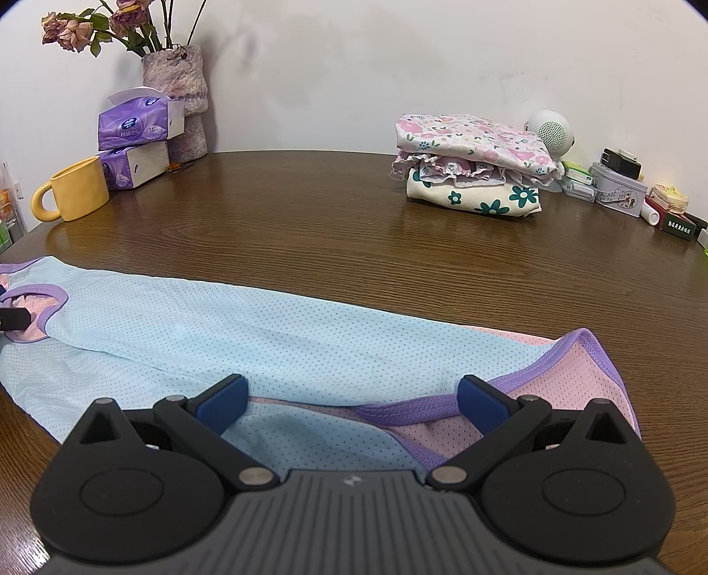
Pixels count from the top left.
Of pixel 193,230 and pixel 618,373, the more remote from the camera is pixel 193,230.
The range from the camera to pixel 336,338 is 0.182 m.
The scene depth at pixel 332,222 is 0.312 m.
Pixel 299,252 is at a depth of 0.267 m.
